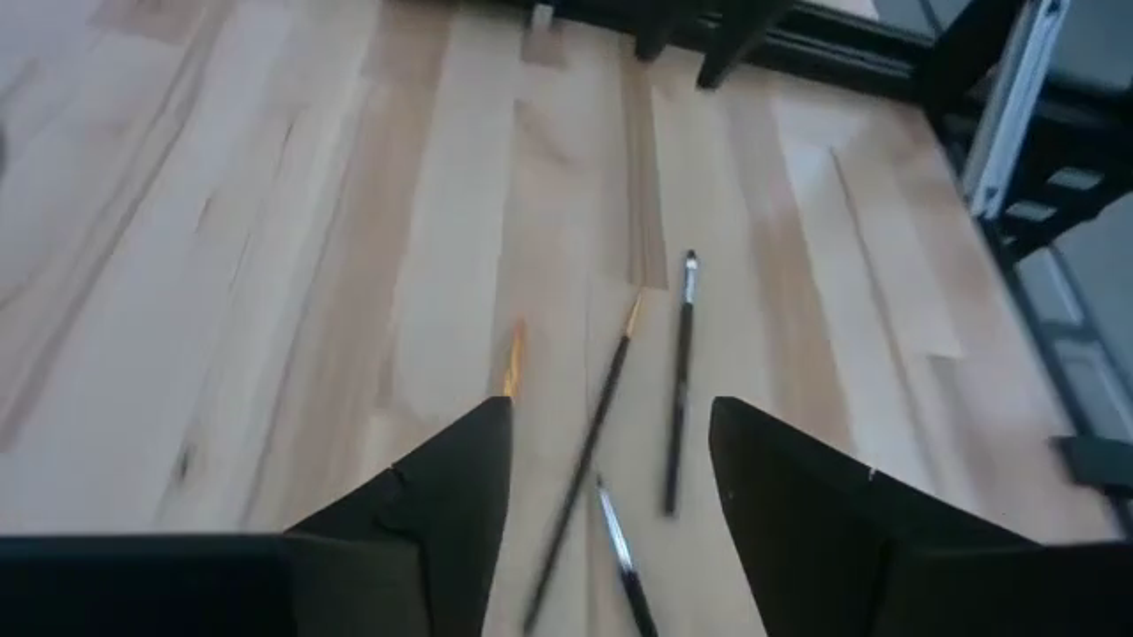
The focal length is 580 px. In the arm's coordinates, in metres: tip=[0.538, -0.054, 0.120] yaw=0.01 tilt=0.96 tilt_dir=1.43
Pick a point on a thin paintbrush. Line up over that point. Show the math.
Thin paintbrush: pixel (627, 333)
Spot straight below the gripper: (526, 562)
Error right in the image ≈ 0.043 m
Error up in the image ≈ 0.104 m
Image right, in the arm's axes = (cos(yaw), sin(yaw)) = (cos(0.01), sin(0.01)) = (1.000, 0.010)
Image up, in the arm's axes = (-sin(yaw), cos(yaw)) = (-0.010, 1.000)
Move = error right × image right + error up × image up = 0.043 × (1.000, 0.010) + 0.104 × (-0.010, 1.000) = (0.042, 0.104) m
Target = tip + move = (0.538, -0.054) + (0.042, 0.104) = (0.580, 0.050) m
Distance to move = √(0.042² + 0.104²) = 0.112 m
Lined up before moving (within 0.02 m)? 0.112 ≥ 0.02, so no
